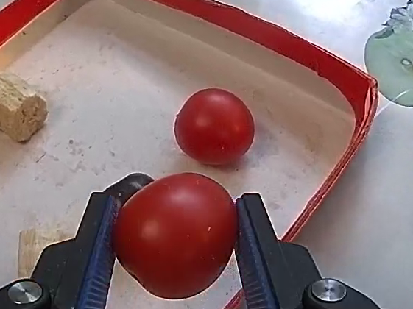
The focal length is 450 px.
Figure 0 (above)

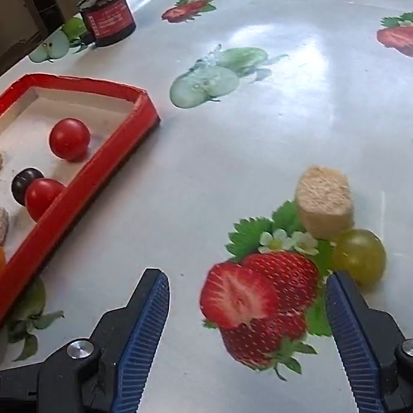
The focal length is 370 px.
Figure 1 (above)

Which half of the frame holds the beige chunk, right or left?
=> Right
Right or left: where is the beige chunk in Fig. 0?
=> Left
